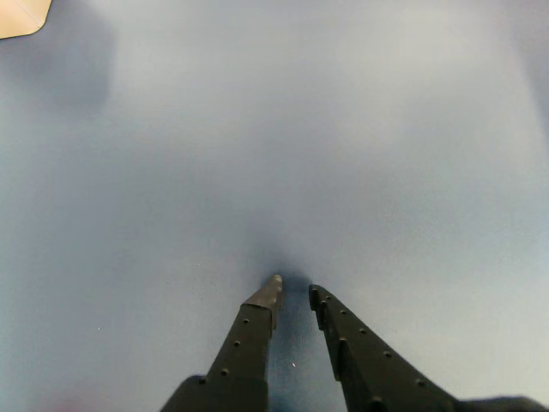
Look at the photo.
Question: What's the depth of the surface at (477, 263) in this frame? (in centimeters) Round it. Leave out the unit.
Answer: 12

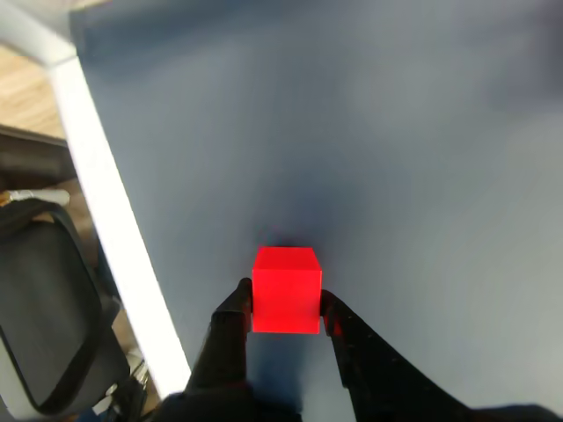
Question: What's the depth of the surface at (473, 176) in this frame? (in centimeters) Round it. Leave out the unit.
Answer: 14

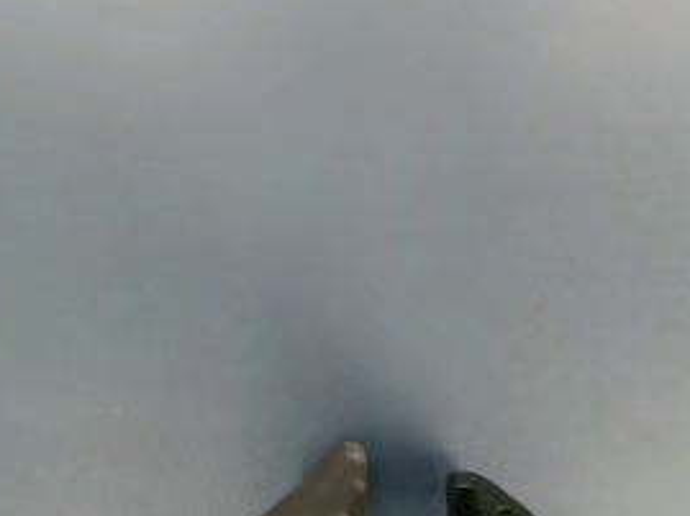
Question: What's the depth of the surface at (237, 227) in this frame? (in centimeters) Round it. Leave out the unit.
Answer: 12

